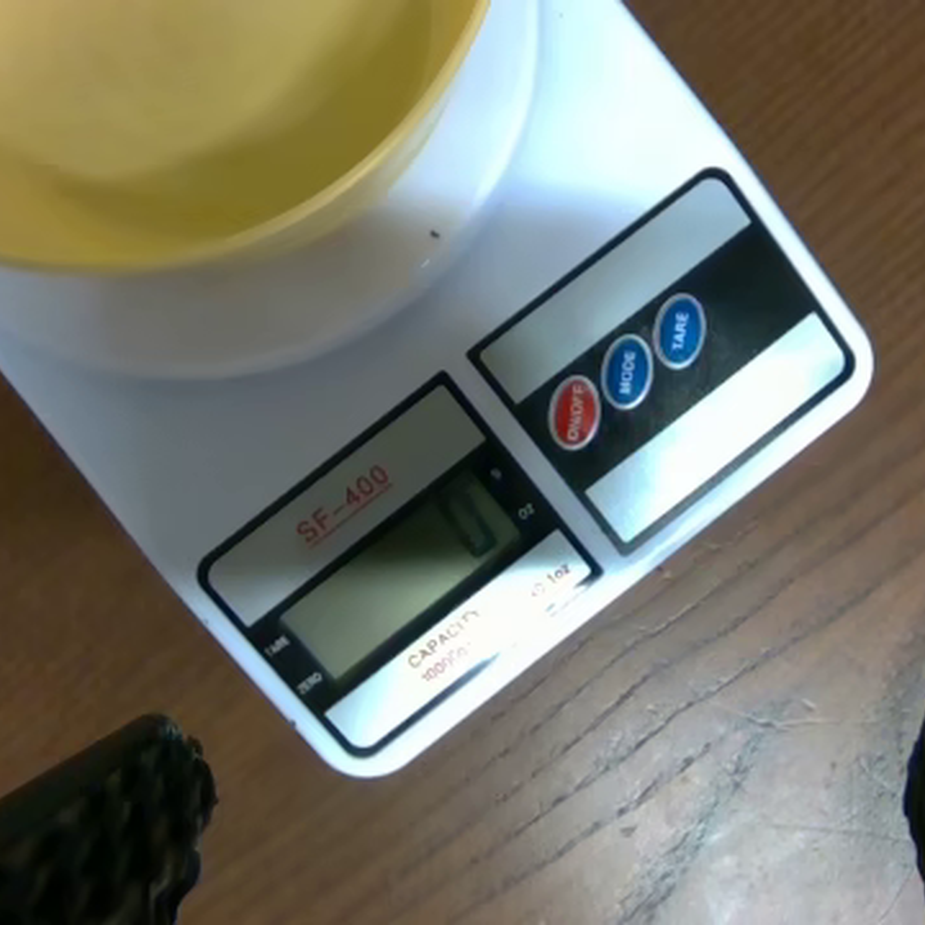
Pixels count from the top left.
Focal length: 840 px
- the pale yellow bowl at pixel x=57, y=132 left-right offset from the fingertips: left: 0.09 m
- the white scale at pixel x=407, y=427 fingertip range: 0.09 m
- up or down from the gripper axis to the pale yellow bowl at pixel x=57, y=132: up
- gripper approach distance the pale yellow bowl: 0.09 m
